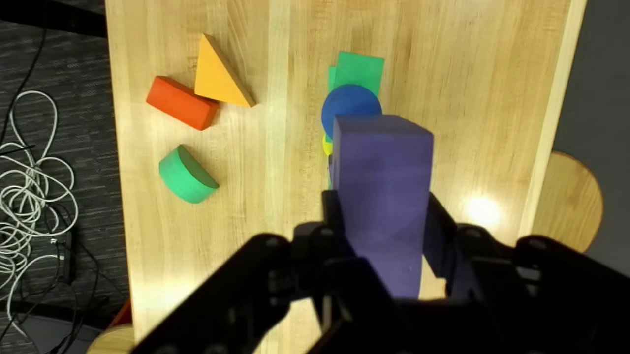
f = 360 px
Q1. Imagine someone sliding the red block at 171,97 over to the purple block at 384,146. Right or left, in the image?
A1. right

Q2. Would you say the green half-round block at 187,178 is narrower than 10cm? Return a boolean.
A2. True

Q3. The purple block at 384,146 is the target. Does the orange triangular block at 219,86 need to go farther from the camera or closer to it to reach it? Answer with one word.
A3. closer

